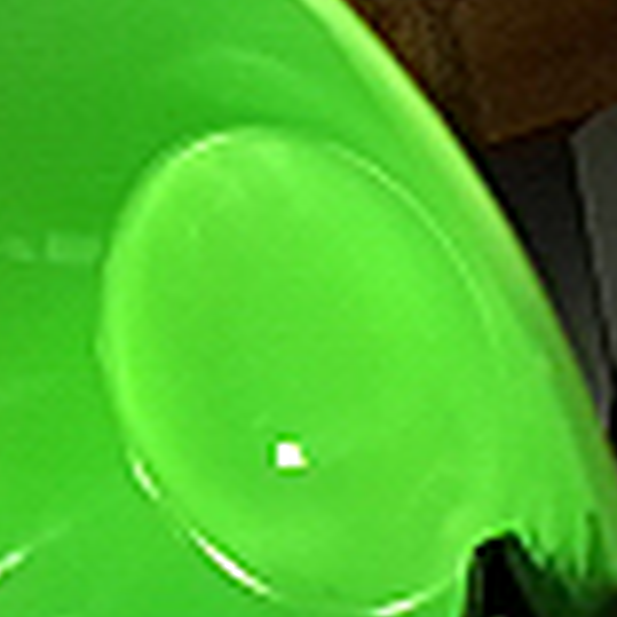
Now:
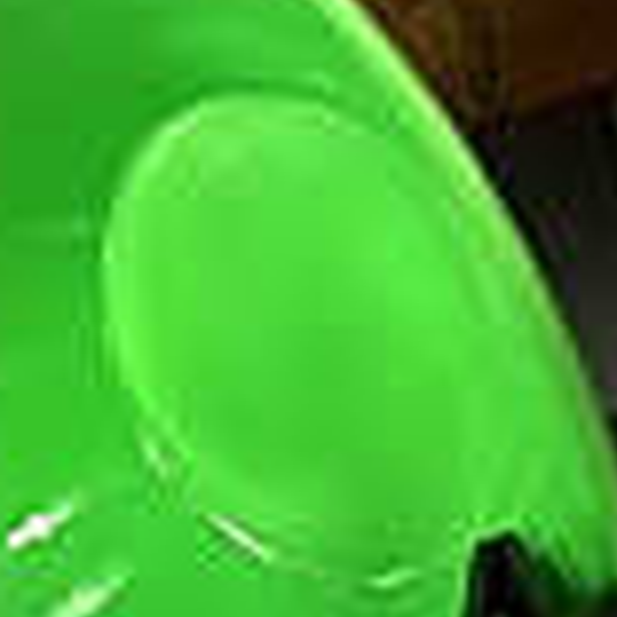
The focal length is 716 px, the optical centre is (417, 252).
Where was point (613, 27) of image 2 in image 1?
[581, 58]
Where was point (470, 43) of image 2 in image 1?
[445, 67]
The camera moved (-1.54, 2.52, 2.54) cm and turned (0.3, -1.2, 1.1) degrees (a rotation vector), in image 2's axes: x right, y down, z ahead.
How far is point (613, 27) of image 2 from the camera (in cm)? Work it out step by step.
Same point in image 1: (581, 58)
Lens distortion: small
With the camera's turn undone = (581, 58) rotated by (-0.3, 1.2, -1.1) degrees = (593, 58)
Disparity in y = 58 - 27 = 31 px
Pixels from centre = 58 - 252 = -194 px
Depth = (focal length * move down - pixels from centre * move ahead) / disparity = (716 * 2.52 - (-194) * 2.54) / 31 = (1804.32 - (-492.76)) / 31 = 2297.08 / 31 = 74.1 cm
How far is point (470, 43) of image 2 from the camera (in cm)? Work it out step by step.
Same point in image 1: (445, 67)
Lens distortion: small
With the camera's turn undone = (445, 67) rotated by (-0.3, 1.2, -1.1) degrees = (456, 70)
Disparity in y = 70 - 43 = 27 px
Pixels from centre = 70 - 252 = -182 px
Depth = (focal length * move down - pixels from centre * move ahead) / disparity = (716 * 2.52 - (-182) * 2.54) / 27 = (1804.32 - (-462.28)) / 27 = 2266.6 / 27 = 83.9 cm
